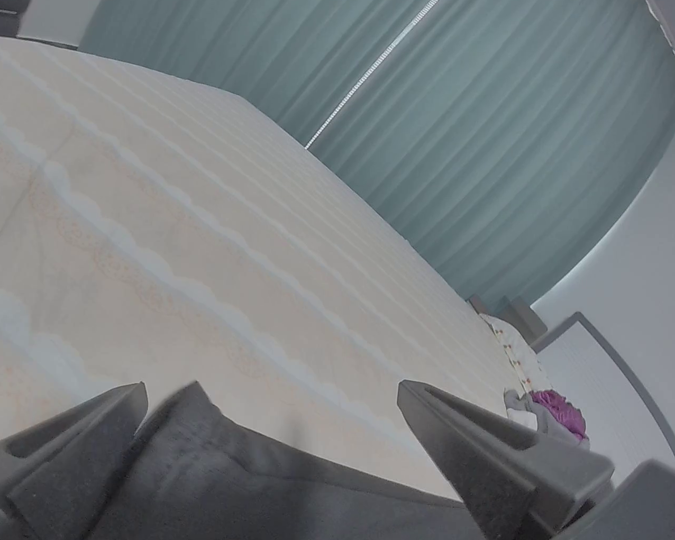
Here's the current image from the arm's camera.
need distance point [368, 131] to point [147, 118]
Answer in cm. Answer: approx. 122 cm
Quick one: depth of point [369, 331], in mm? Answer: approx. 285 mm
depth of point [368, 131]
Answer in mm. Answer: approx. 1282 mm
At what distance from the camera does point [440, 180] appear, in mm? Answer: approx. 1387 mm
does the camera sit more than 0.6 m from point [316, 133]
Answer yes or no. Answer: yes
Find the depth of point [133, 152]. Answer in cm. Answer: approx. 18 cm
